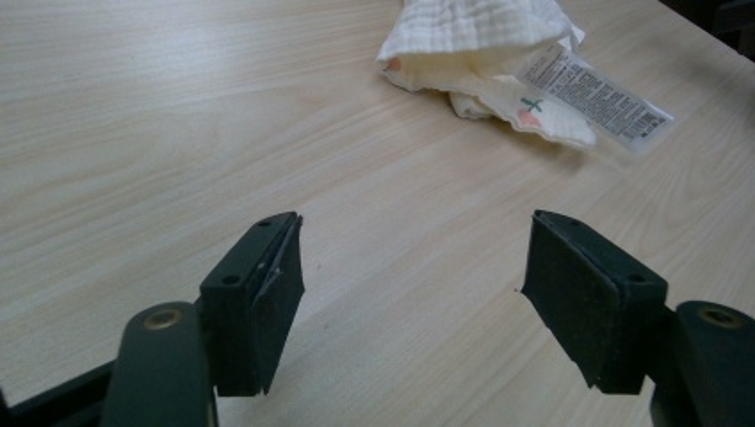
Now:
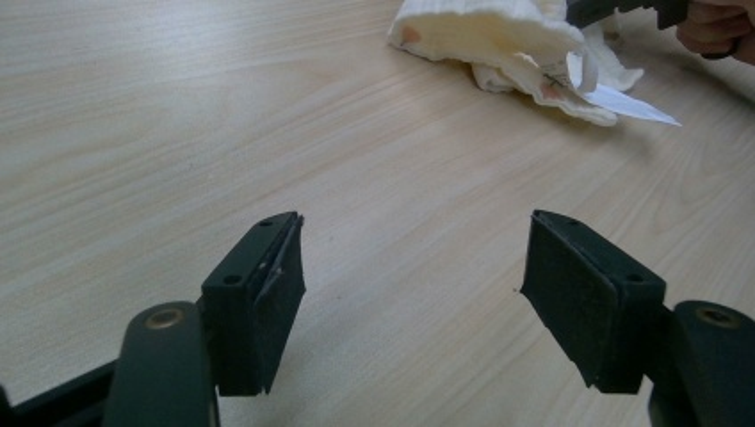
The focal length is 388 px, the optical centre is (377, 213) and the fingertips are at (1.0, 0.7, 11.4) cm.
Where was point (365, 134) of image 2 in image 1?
[354, 160]
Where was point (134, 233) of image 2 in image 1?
[121, 263]
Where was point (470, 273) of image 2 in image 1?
[459, 299]
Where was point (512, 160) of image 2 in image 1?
[496, 188]
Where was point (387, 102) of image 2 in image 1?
[375, 128]
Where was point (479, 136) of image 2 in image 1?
[462, 163]
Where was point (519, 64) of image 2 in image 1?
[495, 91]
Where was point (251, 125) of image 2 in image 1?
[242, 152]
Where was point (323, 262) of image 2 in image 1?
[313, 289]
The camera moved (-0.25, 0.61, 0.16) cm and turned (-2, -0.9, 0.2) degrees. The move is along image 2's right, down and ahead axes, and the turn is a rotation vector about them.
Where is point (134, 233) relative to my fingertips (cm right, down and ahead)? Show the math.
Match in image 1: (121, 263)
Lens distortion: small
Corrected for the turn = (121, 263) rotated by (2, 0.9, -0.2) degrees = (131, 250)
Shift in y = 250 - 233 = 17 px
Pixels from centre = 250 - 213 = 37 px
Depth = (focal length * move down - pixels from centre * move ahead) / shift = (388 * 0.61 - 37 * 0.16) / 17 = (236.68 - 5.92) / 17 = 230.76 / 17 = 13.6 cm
Right of the camera = (x - centre x) * depth / focal length = (134 - 377) * 13.6 / 388 = -8.5 cm
Down from the camera = (y - centre y) * depth / focal length = (233 - 213) * 13.6 / 388 = 0.7 cm
From the fingertips = (right, down, depth) - fingertips = (-8.5, 0.7, 13.6) - (1.0, 0.7, 11.4) = (-9.5, 0.0, 2.2) cm
Between the fingers? no
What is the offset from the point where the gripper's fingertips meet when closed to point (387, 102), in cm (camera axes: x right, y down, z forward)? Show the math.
Match in image 1: (375, 128)
Lens distortion: small
Corrected for the turn = (375, 128) rotated by (2, 0.9, -0.2) degrees = (381, 114)
Shift in y = 114 - 102 = 12 px
Pixels from centre = 114 - 213 = -99 px
Depth = (focal length * move down - pixels from centre * move ahead) / shift = (388 * 0.61 - (-99) * 0.16) / 12 = (236.68 - (-15.84)) / 12 = 252.52 / 12 = 21.0 cm
Right of the camera = (x - centre x) * depth / focal length = (387 - 377) * 21.0 / 388 = 0.5 cm
Down from the camera = (y - centre y) * depth / focal length = (102 - 213) * 21.0 / 388 = -6.0 cm
From the fingertips = (right, down, depth) - fingertips = (0.5, -6.0, 21.0) - (1.0, 0.7, 11.4) = (-0.5, -6.7, 9.6) cm
Between the fingers? no
